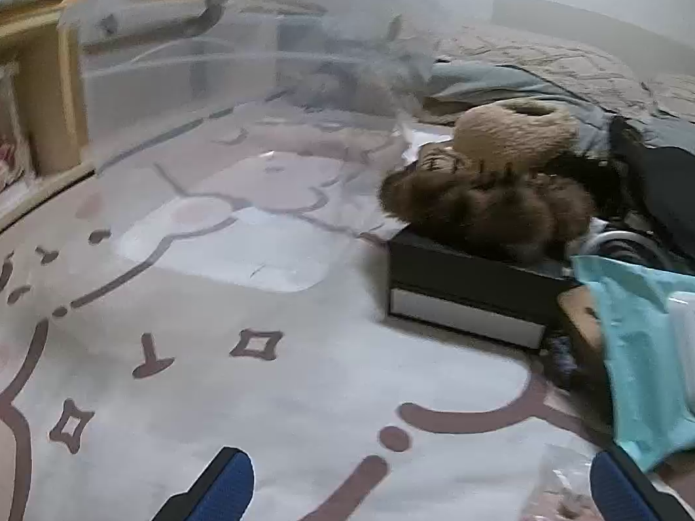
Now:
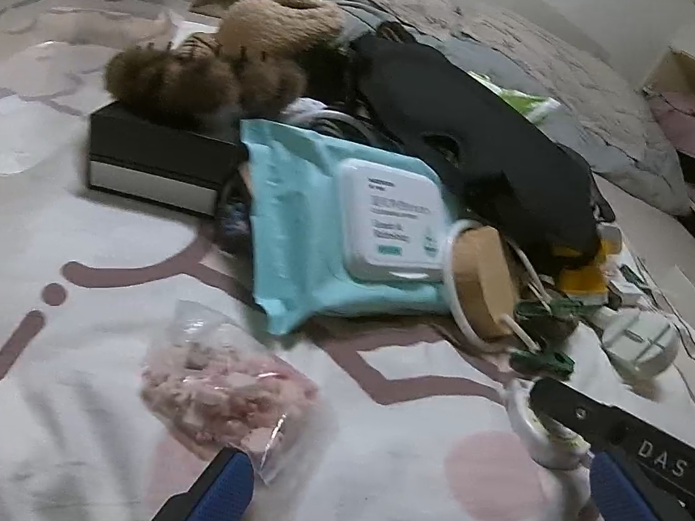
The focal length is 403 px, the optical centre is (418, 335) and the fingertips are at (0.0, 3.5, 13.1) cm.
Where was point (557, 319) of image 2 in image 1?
out of view
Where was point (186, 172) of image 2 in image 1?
[509, 306]
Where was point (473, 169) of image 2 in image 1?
out of view
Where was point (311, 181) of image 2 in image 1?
[651, 320]
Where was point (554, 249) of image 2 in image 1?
out of view
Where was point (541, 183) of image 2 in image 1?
out of view
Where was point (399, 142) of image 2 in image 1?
[691, 260]
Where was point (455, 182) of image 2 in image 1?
out of view
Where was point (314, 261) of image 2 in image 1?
[666, 403]
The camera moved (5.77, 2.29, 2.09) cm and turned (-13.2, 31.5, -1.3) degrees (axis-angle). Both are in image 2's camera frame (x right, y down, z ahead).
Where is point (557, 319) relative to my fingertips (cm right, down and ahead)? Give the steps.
Same point in image 1: out of view, so can't triangulate
Depth by eye ≈ 25.6 cm
Right of the camera ≈ 9.2 cm
Down from the camera ≈ -1.1 cm
From the fingertips = (right, down, depth) - fingertips = (9.2, -1.1, 25.6) - (0.0, 3.5, 13.1) = (9.2, -4.6, 12.5) cm
Is that point where the fingertips would close? no
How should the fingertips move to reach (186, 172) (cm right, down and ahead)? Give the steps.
Same point in image 1: (509, 306)
Lens distortion: too large to triangulate
Depth by eye ≈ 17.2 cm
Right of the camera ≈ -12.1 cm
Down from the camera ≈ -8.5 cm
From the fingertips = (right, down, depth) - fingertips = (-12.1, -8.5, 17.2) - (0.0, 3.5, 13.1) = (-12.1, -12.0, 4.1) cm
Is that point where the fingertips would close? no
